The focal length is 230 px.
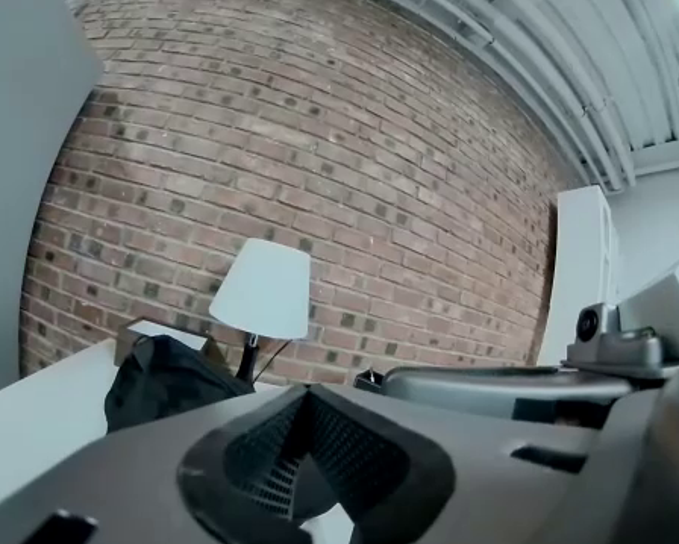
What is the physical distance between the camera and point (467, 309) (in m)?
0.85

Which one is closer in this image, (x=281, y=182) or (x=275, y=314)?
(x=275, y=314)

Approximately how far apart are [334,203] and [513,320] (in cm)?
100.1

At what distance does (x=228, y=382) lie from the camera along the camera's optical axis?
0.34 meters

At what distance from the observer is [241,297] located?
0.38 metres

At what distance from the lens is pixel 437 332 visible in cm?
79.6

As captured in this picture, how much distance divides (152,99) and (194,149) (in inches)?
9.49

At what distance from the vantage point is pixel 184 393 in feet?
0.91

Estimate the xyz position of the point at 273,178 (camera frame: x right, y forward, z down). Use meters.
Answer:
(-0.175, 0.581, -0.259)

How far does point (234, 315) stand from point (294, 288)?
12.3cm

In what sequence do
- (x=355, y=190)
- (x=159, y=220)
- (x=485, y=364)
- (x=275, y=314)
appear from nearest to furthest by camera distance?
(x=275, y=314) → (x=159, y=220) → (x=355, y=190) → (x=485, y=364)

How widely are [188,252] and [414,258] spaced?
674 mm

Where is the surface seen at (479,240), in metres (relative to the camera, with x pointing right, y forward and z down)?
(0.562, 0.866, -0.125)

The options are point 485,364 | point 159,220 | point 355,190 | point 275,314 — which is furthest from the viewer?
point 485,364

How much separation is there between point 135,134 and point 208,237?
1.281ft

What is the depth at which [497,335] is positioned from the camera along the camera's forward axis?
36.87 inches

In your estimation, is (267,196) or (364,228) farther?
(364,228)

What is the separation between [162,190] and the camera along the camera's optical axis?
475mm

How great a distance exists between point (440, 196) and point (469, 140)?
1.150 feet

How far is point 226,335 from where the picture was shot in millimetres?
548

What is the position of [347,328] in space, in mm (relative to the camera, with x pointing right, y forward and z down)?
(27, 670, 166)

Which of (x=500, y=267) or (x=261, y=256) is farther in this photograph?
(x=500, y=267)

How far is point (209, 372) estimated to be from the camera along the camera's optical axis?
0.33 meters
